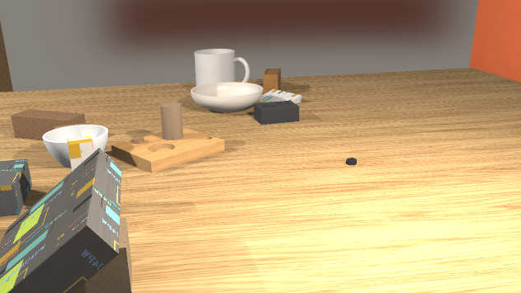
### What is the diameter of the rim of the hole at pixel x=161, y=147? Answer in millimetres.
About 41 mm.

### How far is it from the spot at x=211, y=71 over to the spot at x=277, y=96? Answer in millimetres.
About 155 mm.

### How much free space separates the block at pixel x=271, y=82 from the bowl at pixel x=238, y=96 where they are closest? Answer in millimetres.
About 66 mm.

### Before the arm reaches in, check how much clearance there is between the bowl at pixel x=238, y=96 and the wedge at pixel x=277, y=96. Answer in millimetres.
About 32 mm.

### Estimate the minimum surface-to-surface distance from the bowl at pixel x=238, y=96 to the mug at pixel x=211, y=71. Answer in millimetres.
About 30 mm.

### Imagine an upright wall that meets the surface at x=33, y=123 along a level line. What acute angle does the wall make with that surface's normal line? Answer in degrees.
About 90 degrees.

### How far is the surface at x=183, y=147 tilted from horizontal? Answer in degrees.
About 2 degrees.

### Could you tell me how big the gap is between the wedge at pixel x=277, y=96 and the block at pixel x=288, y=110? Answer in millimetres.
About 66 mm.

